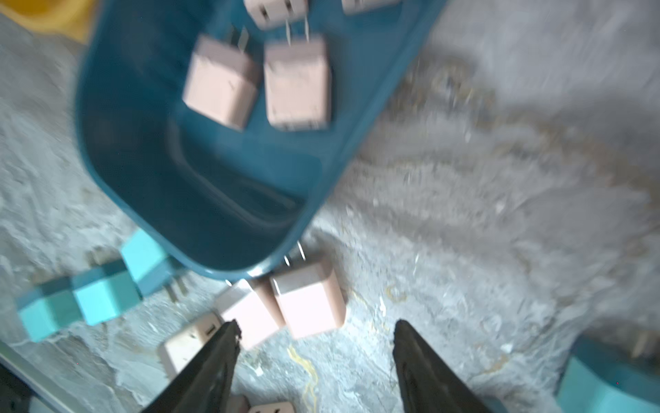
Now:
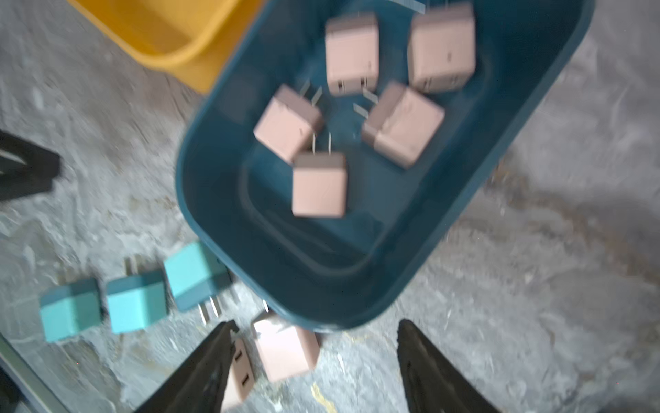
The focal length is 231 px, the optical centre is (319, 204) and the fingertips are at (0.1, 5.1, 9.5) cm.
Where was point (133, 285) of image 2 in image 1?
[96, 277]
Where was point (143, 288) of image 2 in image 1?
[106, 278]
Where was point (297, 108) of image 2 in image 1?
[223, 60]
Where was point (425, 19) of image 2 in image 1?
out of view
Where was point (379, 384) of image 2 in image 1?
[352, 338]
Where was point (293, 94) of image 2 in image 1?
[216, 44]
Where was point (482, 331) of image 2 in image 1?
[453, 271]
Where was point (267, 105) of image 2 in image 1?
[189, 64]
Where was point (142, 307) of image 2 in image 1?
[109, 296]
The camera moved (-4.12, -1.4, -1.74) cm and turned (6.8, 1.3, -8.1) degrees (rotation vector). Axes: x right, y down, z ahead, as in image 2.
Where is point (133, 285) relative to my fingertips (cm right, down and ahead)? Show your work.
Same point in image 1: (96, 277)
Lens distortion: small
Corrected for the turn = (96, 277) rotated by (-6.8, -1.3, 8.1) degrees = (66, 275)
Parallax in x = 66 - 133 = -67 px
Pixels from centre = 66 - 319 = -253 px
Depth = (focal length × move right - pixels from centre × move ahead) / parallax = (231 × (-4.12) - (-253) × (-1.74)) / (-67) = (-951.72 - 440.22) / (-67) = -1391.94 / (-67) = 20.8 cm
Right of the camera ≈ -16.7 cm
Down from the camera ≈ 6.8 cm
From the fingertips = (right, down, depth) - fingertips = (-16.7, 6.8, 20.8) - (0.1, 5.1, 9.5) = (-16.8, 1.7, 11.3) cm
Between the fingers? no
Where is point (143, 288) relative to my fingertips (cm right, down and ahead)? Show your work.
Same point in image 1: (106, 278)
Lens distortion: small
Corrected for the turn = (106, 278) rotated by (-6.8, -1.3, 8.1) degrees = (77, 278)
Parallax in x = 77 - 143 = -66 px
Pixels from centre = 77 - 319 = -242 px
Depth = (focal length × move right - pixels from centre × move ahead) / parallax = (231 × (-4.12) - (-242) × (-1.74)) / (-66) = (-951.72 - 421.08) / (-66) = -1372.8 / (-66) = 20.8 cm
Right of the camera ≈ -15.9 cm
Down from the camera ≈ 7.1 cm
From the fingertips = (right, down, depth) - fingertips = (-15.9, 7.1, 20.8) - (0.1, 5.1, 9.5) = (-16.0, 2.0, 11.3) cm
Between the fingers? no
